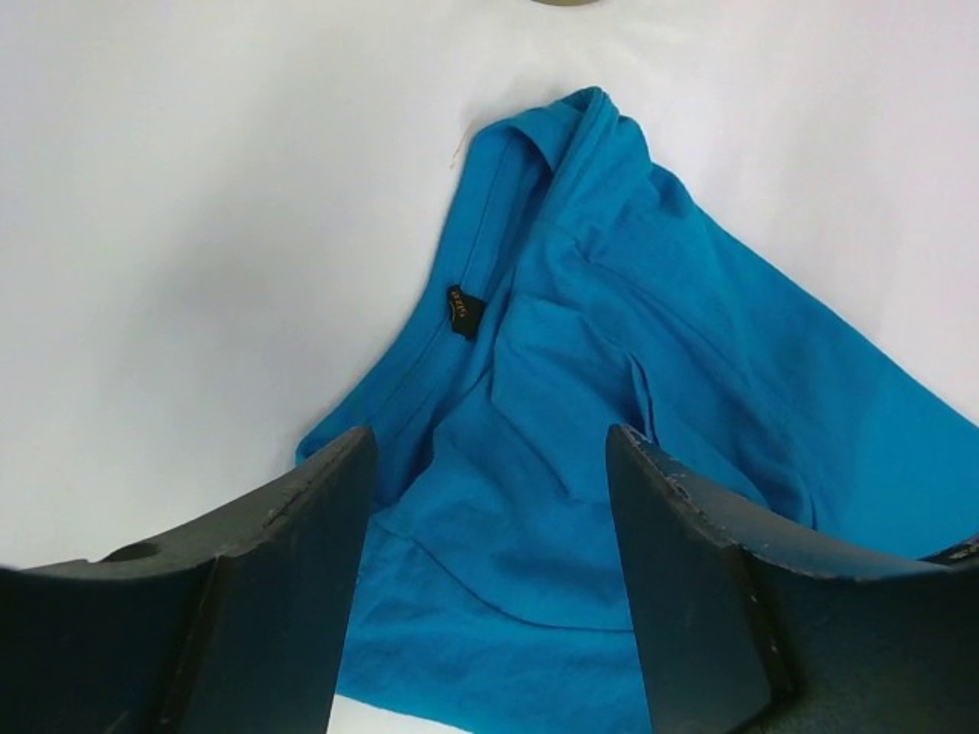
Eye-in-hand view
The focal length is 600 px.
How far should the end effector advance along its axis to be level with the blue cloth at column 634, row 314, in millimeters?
98 mm
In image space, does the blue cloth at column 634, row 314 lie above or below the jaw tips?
above
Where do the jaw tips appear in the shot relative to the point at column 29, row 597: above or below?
above
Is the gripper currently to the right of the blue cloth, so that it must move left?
no
